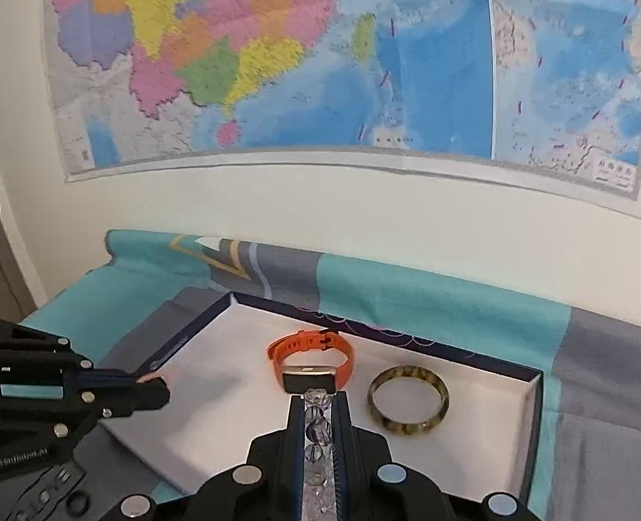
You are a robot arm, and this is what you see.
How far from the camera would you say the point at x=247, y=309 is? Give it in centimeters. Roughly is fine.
Around 35 centimeters.
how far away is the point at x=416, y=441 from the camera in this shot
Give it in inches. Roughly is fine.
Around 8 inches.
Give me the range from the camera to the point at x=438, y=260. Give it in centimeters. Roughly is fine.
That's 33 centimeters.
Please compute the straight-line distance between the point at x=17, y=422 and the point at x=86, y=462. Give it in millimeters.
Roughly 147 millimeters.
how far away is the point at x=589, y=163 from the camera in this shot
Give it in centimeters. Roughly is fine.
It's roughly 22 centimeters from the lens.
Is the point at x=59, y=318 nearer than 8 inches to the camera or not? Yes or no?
No
